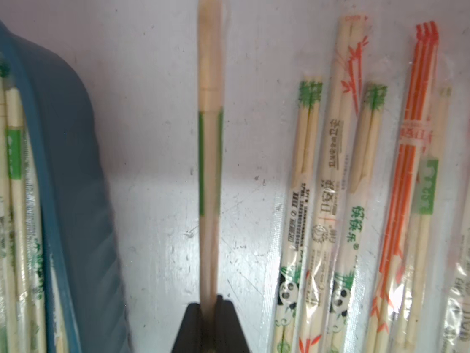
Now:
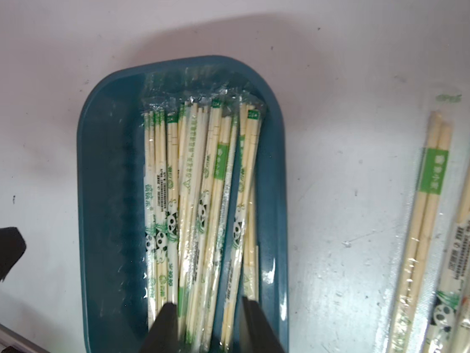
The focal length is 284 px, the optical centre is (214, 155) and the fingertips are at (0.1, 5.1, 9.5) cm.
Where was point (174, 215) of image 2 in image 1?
out of view
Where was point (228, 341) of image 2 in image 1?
out of view
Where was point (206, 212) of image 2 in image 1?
[4, 226]
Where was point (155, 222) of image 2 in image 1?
out of view
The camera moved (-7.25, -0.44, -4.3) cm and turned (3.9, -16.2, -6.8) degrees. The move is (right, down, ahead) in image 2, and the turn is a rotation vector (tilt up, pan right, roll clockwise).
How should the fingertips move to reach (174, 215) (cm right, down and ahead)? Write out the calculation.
In image 1: out of view, so can't triangulate
Estimated depth ≈ 25.8 cm
Right of the camera ≈ -3.6 cm
Down from the camera ≈ 5.1 cm
From the fingertips = (right, down, depth) − fingertips = (-3.6, 5.1, 25.8) − (0.1, 5.1, 9.5) = (-3.7, 0.0, 16.3) cm
Is that point where the fingertips would close? no
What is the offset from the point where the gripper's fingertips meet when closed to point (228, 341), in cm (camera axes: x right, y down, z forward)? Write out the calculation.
In image 1: out of view, so can't triangulate
Estimated depth ≈ 23.9 cm
Right of the camera ≈ 1.2 cm
Down from the camera ≈ 14.6 cm
From the fingertips = (right, down, depth) − fingertips = (1.2, 14.6, 23.9) − (0.1, 5.1, 9.5) = (1.1, 9.5, 14.4) cm
Is that point where the fingertips would close? no
